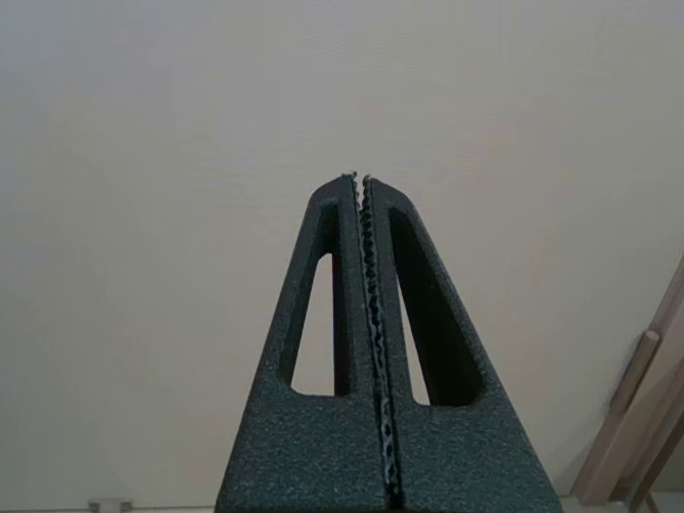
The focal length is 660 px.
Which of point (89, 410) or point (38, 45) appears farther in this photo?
point (89, 410)

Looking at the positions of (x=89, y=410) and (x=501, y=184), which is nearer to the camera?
(x=501, y=184)

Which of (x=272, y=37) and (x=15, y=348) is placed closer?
(x=272, y=37)

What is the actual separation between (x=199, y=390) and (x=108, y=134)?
317 mm

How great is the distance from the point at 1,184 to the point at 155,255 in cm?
14.5

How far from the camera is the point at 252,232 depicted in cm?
58.6

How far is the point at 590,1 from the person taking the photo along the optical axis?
1.580 ft

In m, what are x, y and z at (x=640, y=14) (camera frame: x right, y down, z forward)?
(0.219, -0.178, 0.492)

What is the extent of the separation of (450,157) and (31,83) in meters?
0.339

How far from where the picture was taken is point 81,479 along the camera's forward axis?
0.797m

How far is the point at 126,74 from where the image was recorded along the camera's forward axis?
0.484 m

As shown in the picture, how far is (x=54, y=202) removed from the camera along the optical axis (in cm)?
54.7

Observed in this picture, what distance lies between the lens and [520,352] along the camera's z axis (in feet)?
2.356

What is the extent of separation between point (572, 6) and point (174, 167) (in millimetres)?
330

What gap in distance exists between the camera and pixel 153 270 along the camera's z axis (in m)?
0.603

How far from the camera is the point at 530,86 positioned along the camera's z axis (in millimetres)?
521

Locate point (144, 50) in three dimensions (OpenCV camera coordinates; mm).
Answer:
(-148, -153, 474)

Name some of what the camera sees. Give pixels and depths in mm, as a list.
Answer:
- small door stop (109,509): 824 mm
